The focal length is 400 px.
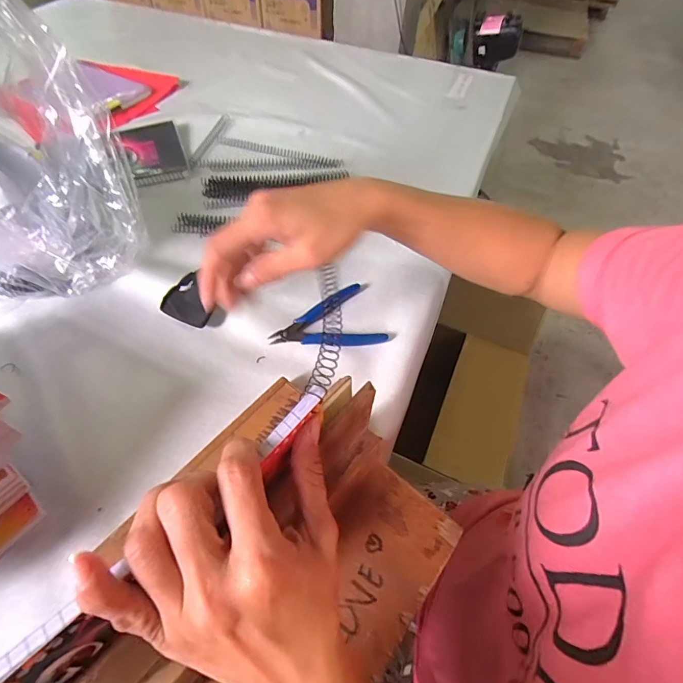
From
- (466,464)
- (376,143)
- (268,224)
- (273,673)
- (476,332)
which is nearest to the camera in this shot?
(273,673)

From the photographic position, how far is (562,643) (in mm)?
234

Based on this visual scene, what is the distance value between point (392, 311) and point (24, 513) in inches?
15.20

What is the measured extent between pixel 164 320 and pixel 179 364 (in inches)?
2.40

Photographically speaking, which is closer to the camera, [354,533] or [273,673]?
[273,673]

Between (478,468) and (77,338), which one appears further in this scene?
(478,468)

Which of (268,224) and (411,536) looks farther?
(411,536)

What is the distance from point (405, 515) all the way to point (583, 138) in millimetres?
2651

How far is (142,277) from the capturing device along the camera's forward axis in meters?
0.468

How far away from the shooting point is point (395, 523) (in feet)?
1.036

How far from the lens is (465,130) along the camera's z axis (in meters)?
0.750

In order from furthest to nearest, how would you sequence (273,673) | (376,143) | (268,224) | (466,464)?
1. (466,464)
2. (376,143)
3. (268,224)
4. (273,673)

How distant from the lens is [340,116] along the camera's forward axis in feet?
2.303

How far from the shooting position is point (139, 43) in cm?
97.4

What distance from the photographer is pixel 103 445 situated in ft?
1.188

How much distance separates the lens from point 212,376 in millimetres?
406

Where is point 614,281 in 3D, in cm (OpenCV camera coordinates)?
(19.0, -4.2, 28.5)

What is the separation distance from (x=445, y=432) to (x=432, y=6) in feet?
7.492

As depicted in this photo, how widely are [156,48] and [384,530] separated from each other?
4.028 ft

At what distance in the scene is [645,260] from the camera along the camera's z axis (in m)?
0.270

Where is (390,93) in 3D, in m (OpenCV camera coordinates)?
(0.098, -0.499, 0.787)

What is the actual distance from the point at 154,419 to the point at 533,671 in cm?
33.9

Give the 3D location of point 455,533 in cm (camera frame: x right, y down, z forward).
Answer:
(8.6, 14.6, 31.3)
